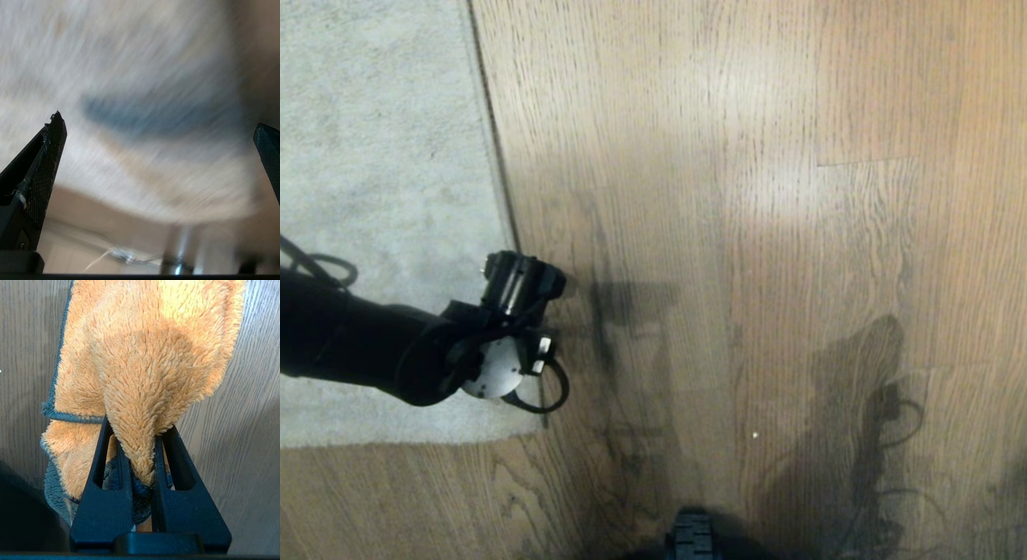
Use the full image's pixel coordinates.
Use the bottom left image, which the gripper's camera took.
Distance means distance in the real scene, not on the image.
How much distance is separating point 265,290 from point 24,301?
354mm

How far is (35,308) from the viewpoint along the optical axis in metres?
0.370

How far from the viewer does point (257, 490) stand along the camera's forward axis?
519 millimetres

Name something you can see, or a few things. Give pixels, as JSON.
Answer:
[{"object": "cloth", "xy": [146, 357]}]

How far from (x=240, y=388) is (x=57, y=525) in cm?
46.3

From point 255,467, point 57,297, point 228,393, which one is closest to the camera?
point 57,297

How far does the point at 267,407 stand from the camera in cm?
44.8

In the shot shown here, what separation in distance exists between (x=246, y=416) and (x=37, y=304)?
38.8 cm

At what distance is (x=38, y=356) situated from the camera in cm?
40.2

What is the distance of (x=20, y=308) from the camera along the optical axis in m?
0.368

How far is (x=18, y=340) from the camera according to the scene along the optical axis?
0.389 meters

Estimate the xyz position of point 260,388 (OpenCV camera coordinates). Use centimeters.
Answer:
(19.6, -5.2, 43.3)

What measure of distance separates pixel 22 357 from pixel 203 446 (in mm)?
357

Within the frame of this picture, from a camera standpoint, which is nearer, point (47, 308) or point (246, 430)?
point (47, 308)

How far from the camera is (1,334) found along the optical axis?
1.260 ft

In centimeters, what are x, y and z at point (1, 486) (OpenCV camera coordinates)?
(-28.1, 13.6, 47.8)

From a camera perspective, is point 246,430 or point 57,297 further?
point 246,430

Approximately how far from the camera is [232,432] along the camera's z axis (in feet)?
1.523
